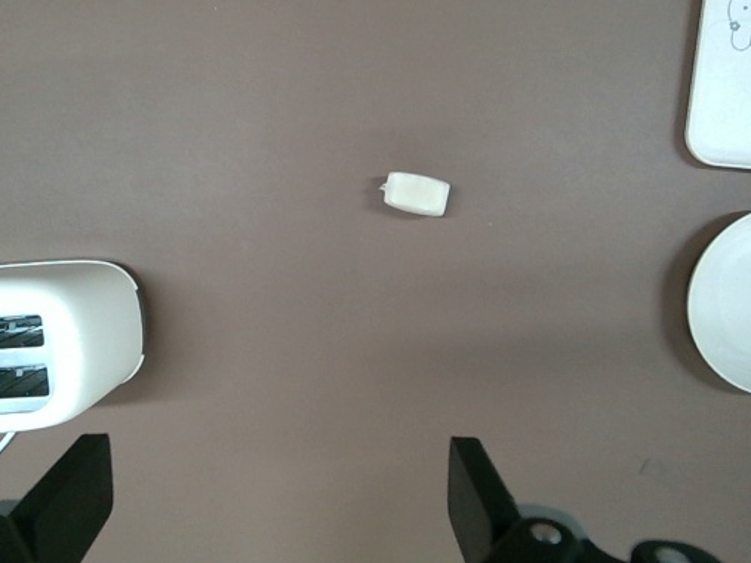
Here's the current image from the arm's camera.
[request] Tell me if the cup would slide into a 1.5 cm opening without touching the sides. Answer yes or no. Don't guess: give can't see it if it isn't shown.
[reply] can't see it
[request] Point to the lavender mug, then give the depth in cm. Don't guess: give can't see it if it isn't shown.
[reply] can't see it
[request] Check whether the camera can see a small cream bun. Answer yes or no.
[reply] Yes.
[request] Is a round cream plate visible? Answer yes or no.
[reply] Yes.
